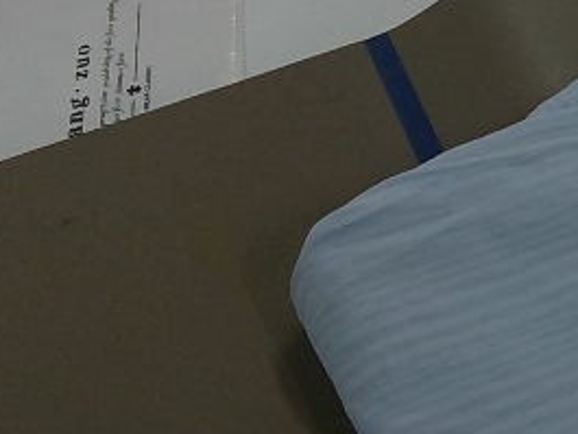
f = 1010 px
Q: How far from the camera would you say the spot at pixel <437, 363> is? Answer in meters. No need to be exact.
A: 0.30 m.
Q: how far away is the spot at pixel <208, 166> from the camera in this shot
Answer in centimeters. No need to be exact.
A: 38 cm.
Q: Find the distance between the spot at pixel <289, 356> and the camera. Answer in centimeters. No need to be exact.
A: 34 cm.
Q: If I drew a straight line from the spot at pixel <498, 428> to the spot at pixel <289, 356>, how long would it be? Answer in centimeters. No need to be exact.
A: 8 cm.
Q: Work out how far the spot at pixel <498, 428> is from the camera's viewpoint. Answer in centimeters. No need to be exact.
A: 29 cm.
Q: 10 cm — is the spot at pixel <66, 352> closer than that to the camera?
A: No.
